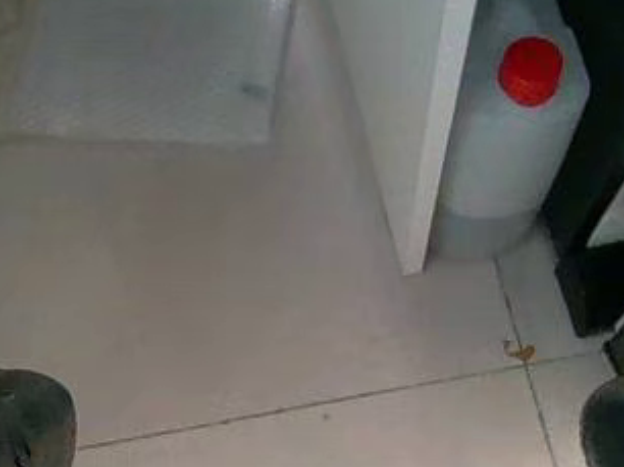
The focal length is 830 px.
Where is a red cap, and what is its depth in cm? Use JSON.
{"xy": [531, 70], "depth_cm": 54.0}
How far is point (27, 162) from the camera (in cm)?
82.3
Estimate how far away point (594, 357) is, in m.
0.715
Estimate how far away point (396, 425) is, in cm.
71.1
